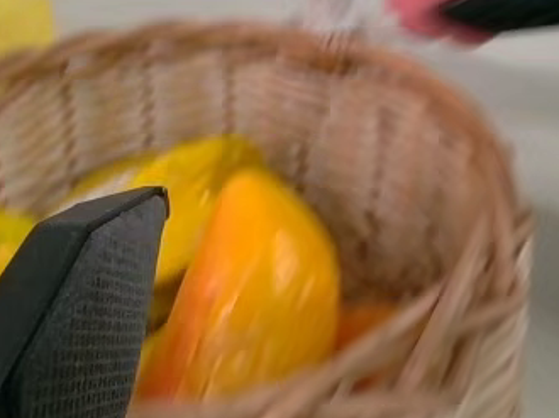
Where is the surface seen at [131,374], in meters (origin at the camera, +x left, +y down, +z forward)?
(0.019, 0.022, 0.090)

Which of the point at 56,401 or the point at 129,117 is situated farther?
the point at 129,117

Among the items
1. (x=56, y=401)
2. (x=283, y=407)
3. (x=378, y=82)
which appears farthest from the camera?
(x=378, y=82)

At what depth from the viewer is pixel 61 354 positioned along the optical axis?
7.1 centimetres

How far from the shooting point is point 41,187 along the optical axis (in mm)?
280

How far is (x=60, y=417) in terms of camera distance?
70 millimetres

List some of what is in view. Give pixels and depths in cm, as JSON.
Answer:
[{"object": "orange-yellow mango", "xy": [237, 288], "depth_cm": 18.8}]

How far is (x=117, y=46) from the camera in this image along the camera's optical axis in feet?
0.886

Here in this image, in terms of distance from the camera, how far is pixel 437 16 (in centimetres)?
30.2

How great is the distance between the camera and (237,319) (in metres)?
0.185

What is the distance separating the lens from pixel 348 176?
11.12 inches

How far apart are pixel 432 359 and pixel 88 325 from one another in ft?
0.263

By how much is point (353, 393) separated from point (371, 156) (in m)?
0.149

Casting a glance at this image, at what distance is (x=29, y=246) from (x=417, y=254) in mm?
204

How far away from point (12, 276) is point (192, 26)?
21.4 cm

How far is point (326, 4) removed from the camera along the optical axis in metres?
0.250

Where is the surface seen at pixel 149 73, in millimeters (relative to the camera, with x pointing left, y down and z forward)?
(54, -57, 283)

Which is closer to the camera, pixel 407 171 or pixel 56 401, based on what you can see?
pixel 56 401
